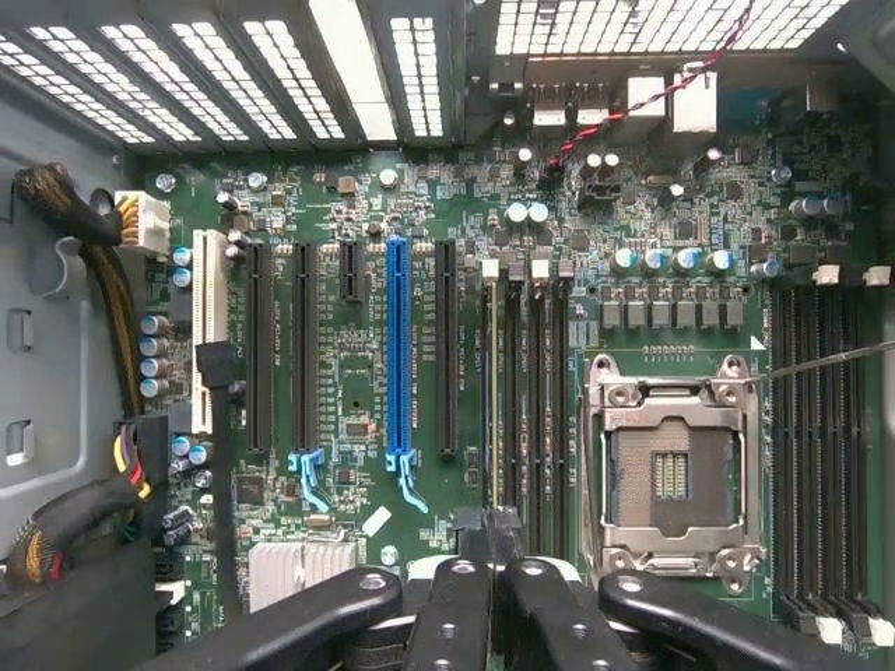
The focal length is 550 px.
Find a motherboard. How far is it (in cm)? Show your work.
Position in the image: (536, 336)
Edge pixels: (153, 409), (871, 367)
Span in pixels = √((871 - 153)² + (409 - 367)²) = 719 px
Real span ≈ 31.4 cm
Depth = focal length · real span / span in pixels = 550 · 31.4 / 719 = 24.0 cm
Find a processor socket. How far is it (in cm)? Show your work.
Position in the image: (673, 450)
Edge pixels: (582, 473), (760, 473)
Span in pixels = 760 - 582 = 178 px
Real span ≈ 7.7 cm
Depth = focal length · real span / span in pixels = 550 · 7.7 / 178 = 23.8 cm
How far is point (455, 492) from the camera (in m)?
0.24
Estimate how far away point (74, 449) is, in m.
0.21
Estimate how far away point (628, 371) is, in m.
0.24
